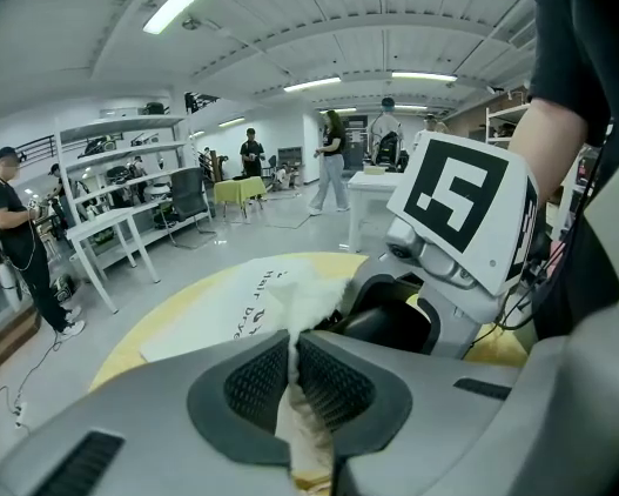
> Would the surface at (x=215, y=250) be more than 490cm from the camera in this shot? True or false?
False.
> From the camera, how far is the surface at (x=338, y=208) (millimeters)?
3266mm.
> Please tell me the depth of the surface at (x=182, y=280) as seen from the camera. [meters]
1.488m.
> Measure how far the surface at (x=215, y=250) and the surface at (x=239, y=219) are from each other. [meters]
1.189m.
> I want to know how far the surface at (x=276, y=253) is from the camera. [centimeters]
197.1cm.
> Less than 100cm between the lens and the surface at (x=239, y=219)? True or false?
False.
